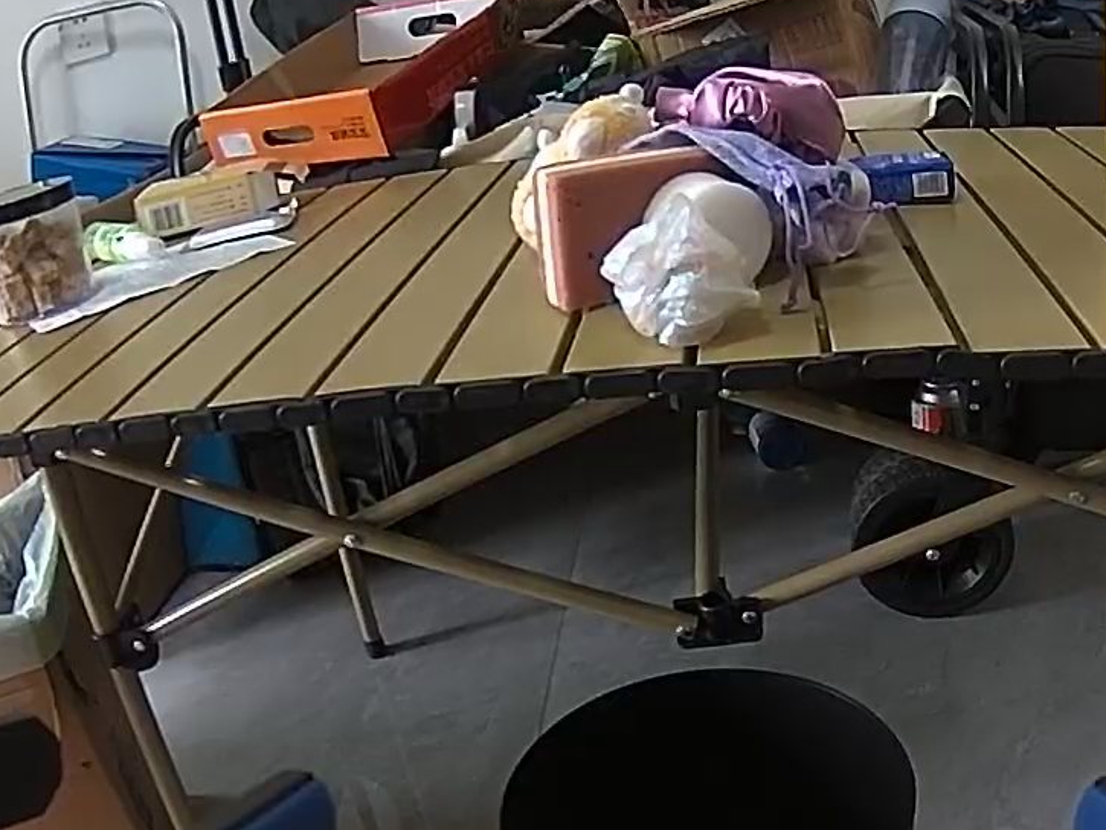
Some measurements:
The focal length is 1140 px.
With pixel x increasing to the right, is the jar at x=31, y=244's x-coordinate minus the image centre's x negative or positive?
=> negative
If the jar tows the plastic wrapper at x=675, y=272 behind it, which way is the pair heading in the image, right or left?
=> left
